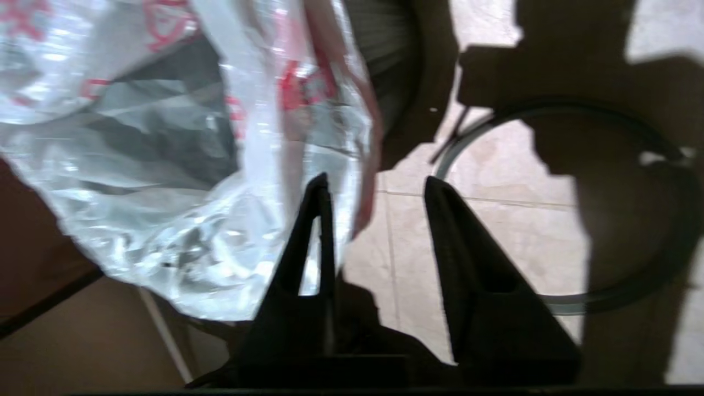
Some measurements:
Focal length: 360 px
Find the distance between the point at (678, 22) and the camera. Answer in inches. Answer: The depth is 10.9 inches.
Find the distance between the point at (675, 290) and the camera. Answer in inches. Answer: The depth is 14.4 inches.
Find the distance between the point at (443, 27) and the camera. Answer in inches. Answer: The depth is 13.9 inches.
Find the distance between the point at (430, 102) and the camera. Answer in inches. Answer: The depth is 15.5 inches.
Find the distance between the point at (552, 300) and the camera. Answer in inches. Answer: The depth is 17.1 inches.
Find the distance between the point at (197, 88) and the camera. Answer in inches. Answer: The depth is 11.3 inches.
